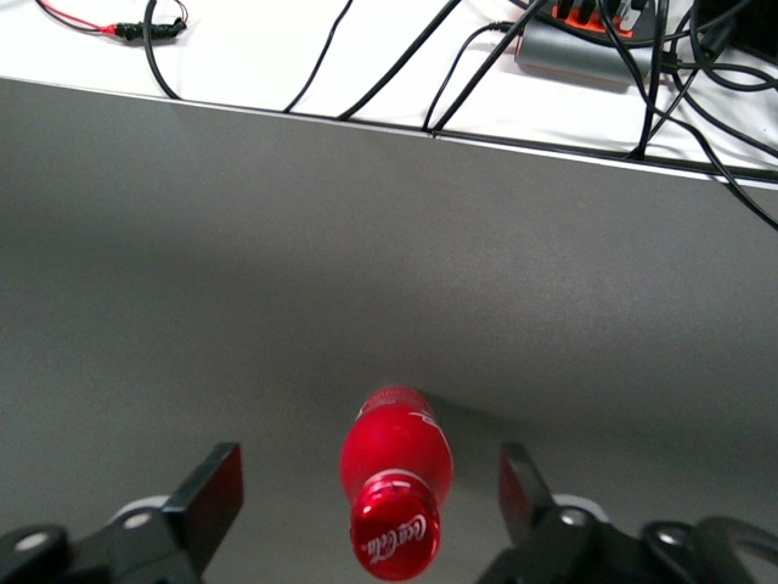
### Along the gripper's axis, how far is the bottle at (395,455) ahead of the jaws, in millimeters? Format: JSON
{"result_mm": 18}

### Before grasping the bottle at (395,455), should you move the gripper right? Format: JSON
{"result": true}

